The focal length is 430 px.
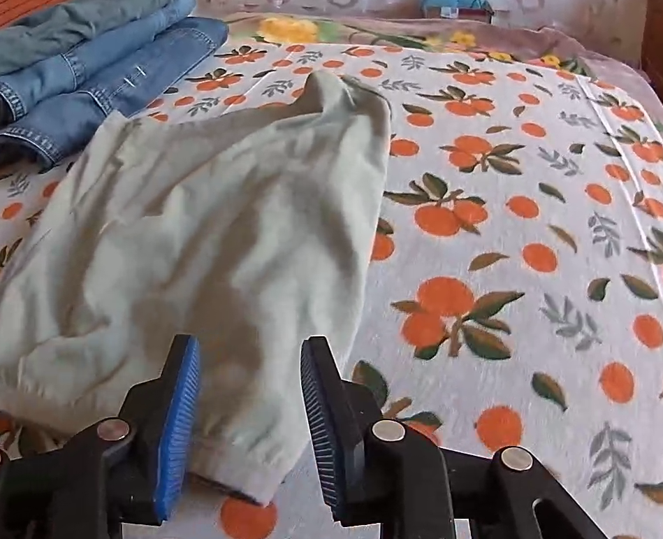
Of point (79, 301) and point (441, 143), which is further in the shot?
point (441, 143)

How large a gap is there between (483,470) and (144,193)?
24.2cm

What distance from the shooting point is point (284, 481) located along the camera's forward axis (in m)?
0.148

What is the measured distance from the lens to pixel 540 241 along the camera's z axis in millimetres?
225

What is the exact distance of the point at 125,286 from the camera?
0.641 feet

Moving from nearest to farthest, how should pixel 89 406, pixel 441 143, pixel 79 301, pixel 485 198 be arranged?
pixel 89 406
pixel 79 301
pixel 485 198
pixel 441 143

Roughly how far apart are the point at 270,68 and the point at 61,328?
1.086 feet

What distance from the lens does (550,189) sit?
0.832 feet

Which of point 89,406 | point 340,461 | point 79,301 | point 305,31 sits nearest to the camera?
point 340,461

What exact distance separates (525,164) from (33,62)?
397mm

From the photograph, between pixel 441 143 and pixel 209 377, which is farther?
pixel 441 143

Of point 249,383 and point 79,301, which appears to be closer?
point 249,383

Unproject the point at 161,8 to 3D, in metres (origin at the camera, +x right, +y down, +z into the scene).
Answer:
(-0.163, -0.267, 0.354)

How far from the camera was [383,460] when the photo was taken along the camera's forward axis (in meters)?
0.079

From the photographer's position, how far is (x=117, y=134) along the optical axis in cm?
30.5

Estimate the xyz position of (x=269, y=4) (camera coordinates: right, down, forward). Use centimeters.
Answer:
(-27.2, -137.0, 191.9)

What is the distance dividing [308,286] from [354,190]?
0.218ft

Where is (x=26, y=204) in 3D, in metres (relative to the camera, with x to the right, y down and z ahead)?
(-0.238, -0.049, 0.274)

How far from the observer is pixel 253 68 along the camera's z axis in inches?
15.96

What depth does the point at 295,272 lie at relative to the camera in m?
0.193

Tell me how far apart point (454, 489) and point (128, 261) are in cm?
18.8

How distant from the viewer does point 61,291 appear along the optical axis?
19.5 centimetres
